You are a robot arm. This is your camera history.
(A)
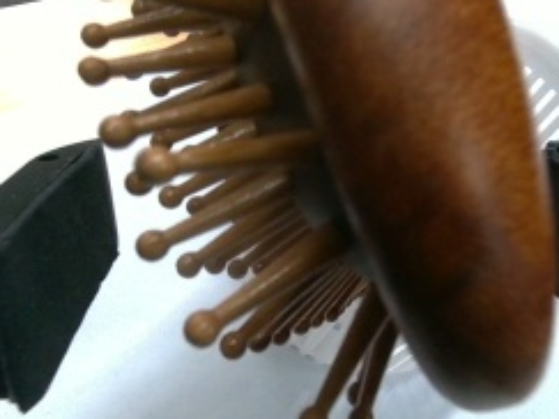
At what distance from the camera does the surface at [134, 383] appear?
18.7 centimeters
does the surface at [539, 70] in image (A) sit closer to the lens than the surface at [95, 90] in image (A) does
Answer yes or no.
Yes
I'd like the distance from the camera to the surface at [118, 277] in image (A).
20.9 centimeters
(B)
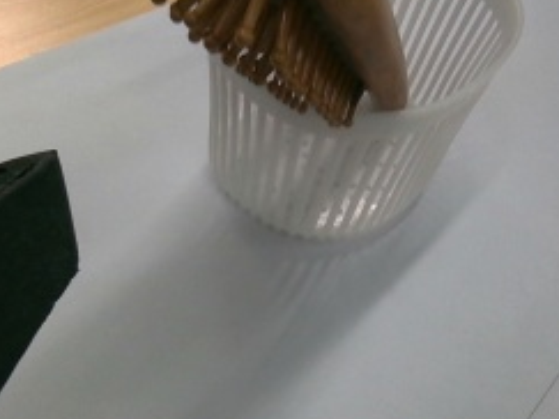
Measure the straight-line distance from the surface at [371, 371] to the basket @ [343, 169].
8.5 centimeters
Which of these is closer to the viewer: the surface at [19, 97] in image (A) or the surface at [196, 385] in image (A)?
The surface at [196, 385] in image (A)
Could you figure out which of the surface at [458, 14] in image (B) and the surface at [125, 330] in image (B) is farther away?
The surface at [458, 14] in image (B)
